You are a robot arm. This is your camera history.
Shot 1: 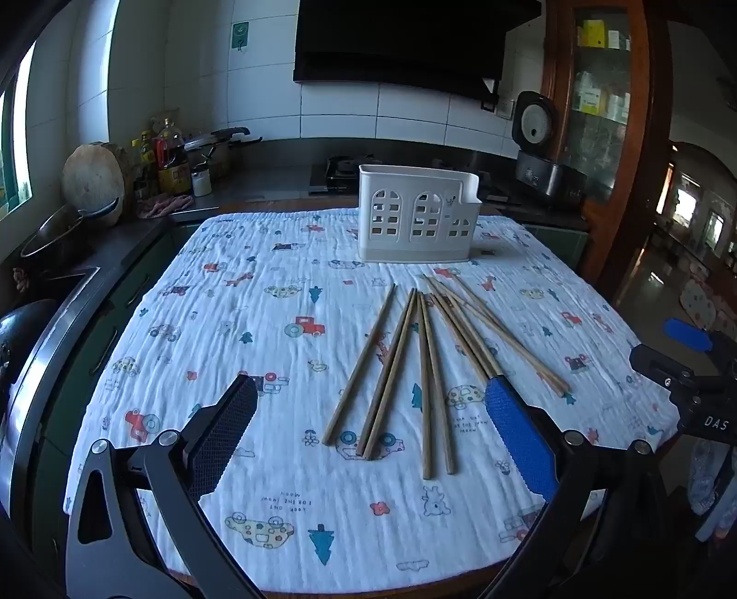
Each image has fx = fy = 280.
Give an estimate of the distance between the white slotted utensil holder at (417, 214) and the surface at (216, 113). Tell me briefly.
They're about 111.9 cm apart.
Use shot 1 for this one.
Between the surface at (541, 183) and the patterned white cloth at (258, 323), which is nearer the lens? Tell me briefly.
The patterned white cloth at (258, 323) is closest.
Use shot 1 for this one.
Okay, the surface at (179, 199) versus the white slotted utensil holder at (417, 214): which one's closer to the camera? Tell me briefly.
Looks like the white slotted utensil holder at (417, 214).
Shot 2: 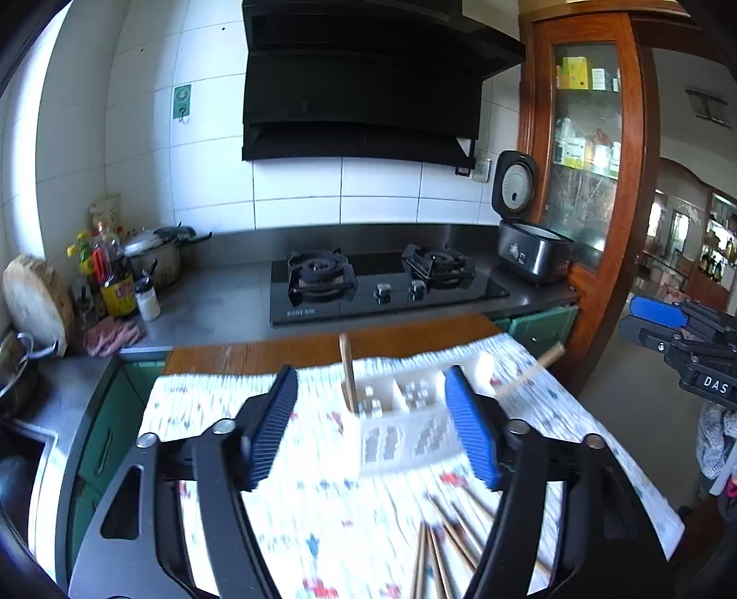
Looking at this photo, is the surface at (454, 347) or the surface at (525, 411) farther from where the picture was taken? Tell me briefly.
The surface at (454, 347) is deeper.
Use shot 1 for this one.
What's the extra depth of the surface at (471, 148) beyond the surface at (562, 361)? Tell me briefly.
The surface at (471, 148) is 89.7 cm farther back.
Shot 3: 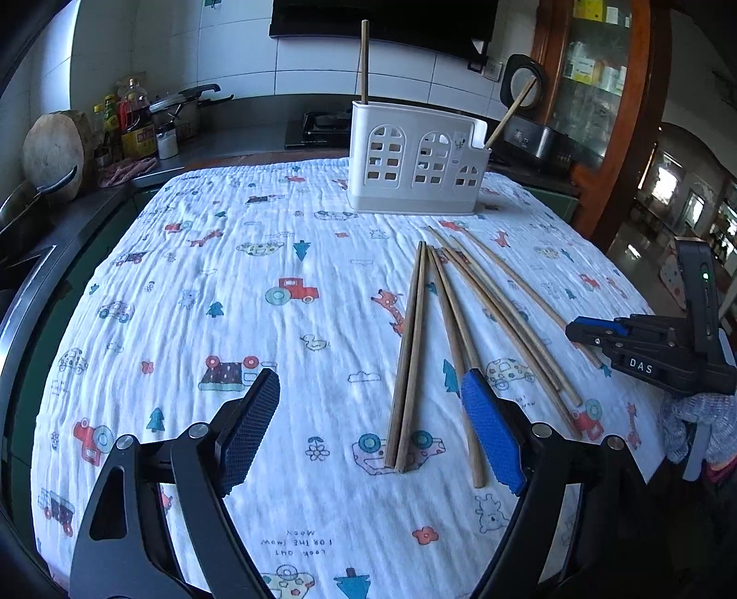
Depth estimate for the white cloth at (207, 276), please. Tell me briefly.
Close to 24.3 cm.
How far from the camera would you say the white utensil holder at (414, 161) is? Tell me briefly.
Its depth is about 32.2 cm.
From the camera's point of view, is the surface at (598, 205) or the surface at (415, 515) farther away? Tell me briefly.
I think the surface at (598, 205).
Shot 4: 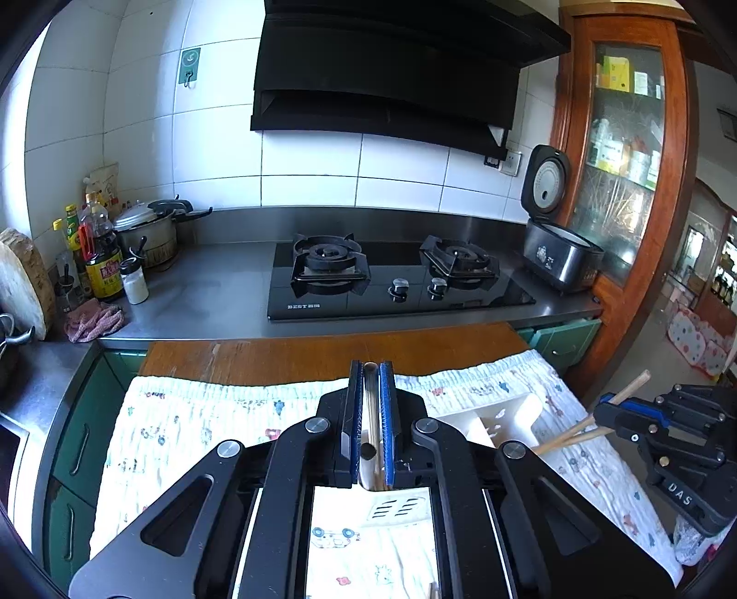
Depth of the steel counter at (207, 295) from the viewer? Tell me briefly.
The steel counter at (207, 295) sits about 61.0 cm away.
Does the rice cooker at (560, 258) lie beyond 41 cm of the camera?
Yes.
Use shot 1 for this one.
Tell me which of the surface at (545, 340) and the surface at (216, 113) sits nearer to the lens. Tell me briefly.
That would be the surface at (545, 340).
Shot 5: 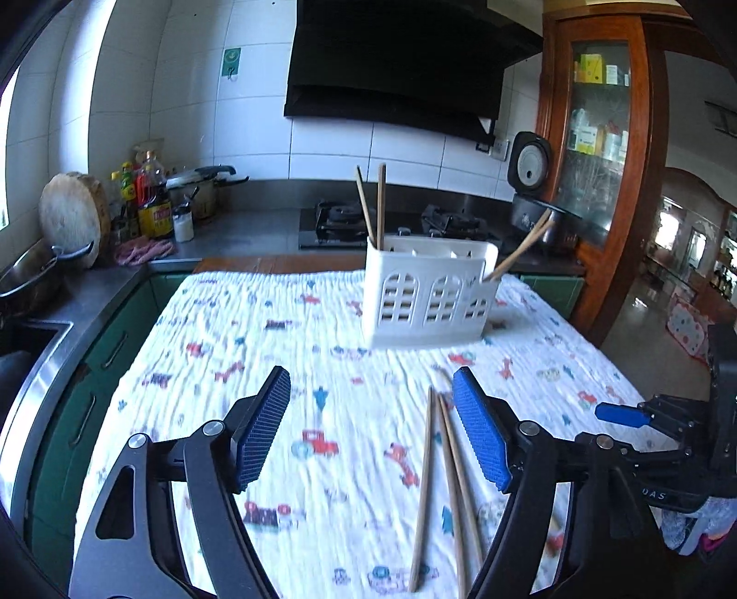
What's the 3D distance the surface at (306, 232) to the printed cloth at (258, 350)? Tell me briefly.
Looks like 53.3 cm.
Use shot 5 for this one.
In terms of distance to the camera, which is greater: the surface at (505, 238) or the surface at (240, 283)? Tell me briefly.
The surface at (505, 238) is the more distant one.
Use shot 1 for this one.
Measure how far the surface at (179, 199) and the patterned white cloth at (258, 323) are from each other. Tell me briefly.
Around 66.2 cm.
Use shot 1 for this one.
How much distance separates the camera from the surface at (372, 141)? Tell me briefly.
I'd say 110.1 cm.
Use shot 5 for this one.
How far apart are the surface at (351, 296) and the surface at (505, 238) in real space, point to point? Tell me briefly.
My estimate is 83.7 cm.
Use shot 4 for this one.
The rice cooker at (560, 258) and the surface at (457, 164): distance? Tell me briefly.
Just about 51.0 cm.
